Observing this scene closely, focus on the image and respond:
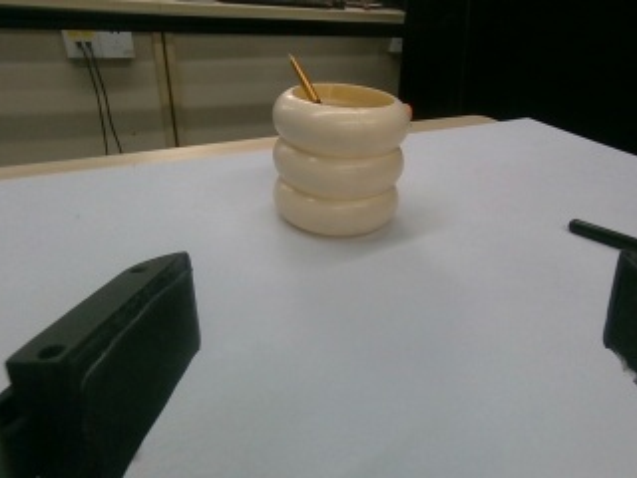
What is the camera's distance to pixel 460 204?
1.310 ft

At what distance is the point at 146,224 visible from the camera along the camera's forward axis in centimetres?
34.4

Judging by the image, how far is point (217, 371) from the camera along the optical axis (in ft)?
0.725

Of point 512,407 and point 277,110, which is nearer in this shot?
point 512,407

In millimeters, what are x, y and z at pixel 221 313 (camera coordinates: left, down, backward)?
(55, 44, -258)

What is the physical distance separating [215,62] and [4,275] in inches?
53.34

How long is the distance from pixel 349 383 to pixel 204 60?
4.802 ft

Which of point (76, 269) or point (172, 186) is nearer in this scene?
point (76, 269)

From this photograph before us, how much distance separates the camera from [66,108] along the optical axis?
4.299 ft

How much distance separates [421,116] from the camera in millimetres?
1534

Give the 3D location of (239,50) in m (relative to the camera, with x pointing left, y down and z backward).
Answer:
(0.265, -0.643, -1.501)

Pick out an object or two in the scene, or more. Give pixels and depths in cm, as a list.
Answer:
- cream ringed cup (339, 160): 30.2 cm

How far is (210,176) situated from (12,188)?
0.520 feet

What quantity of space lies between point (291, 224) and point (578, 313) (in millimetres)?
217

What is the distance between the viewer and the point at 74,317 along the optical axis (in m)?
0.066

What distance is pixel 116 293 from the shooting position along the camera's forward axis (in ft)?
0.238

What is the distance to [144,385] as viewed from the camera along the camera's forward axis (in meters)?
0.073

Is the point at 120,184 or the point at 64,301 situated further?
the point at 120,184
